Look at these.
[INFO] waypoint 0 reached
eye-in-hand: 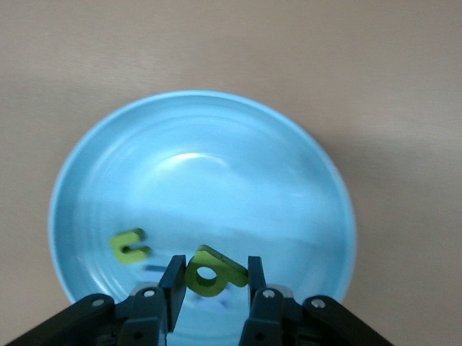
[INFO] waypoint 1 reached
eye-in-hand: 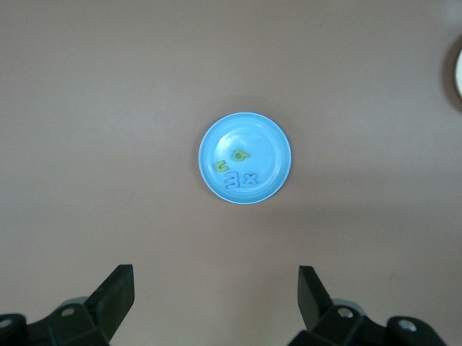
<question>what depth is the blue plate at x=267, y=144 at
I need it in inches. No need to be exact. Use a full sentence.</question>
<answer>The distance from the camera to the blue plate at x=267, y=144 is 24 in.</answer>
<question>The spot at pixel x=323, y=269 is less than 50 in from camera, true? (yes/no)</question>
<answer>Yes.</answer>
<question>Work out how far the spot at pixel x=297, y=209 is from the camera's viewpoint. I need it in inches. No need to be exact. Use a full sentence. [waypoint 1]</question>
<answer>From where the picture was taken, the spot at pixel x=297, y=209 is about 25 in away.</answer>
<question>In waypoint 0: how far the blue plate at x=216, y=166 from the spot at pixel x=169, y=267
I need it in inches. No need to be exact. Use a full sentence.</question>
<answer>The spot at pixel x=169, y=267 lies at a distance from the blue plate at x=216, y=166 of about 3 in.</answer>
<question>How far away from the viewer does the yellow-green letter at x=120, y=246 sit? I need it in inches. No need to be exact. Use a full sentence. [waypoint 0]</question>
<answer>From the lens, the yellow-green letter at x=120, y=246 is about 8 in away.</answer>
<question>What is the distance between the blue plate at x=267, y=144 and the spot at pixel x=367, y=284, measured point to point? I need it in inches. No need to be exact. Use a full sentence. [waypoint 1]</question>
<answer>The real-world distance between the blue plate at x=267, y=144 and the spot at pixel x=367, y=284 is approximately 16 in.</answer>
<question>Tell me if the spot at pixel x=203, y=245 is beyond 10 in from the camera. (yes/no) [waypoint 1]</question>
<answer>Yes.</answer>
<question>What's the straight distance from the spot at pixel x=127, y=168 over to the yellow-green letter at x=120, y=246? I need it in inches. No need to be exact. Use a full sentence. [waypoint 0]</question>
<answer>The segment joining the spot at pixel x=127, y=168 and the yellow-green letter at x=120, y=246 has a length of 2 in.</answer>
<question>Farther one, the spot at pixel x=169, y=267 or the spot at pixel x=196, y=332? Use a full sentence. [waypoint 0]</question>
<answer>Ranking the spot at pixel x=169, y=267 and the spot at pixel x=196, y=332 by depth, the farther comes out as the spot at pixel x=196, y=332.</answer>
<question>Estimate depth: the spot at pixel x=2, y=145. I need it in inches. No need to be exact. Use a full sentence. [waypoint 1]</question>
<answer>The distance between the camera and the spot at pixel x=2, y=145 comes out to 25 in.</answer>
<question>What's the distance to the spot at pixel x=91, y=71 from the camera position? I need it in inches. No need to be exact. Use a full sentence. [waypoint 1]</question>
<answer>The spot at pixel x=91, y=71 lies at roughly 24 in from the camera.</answer>
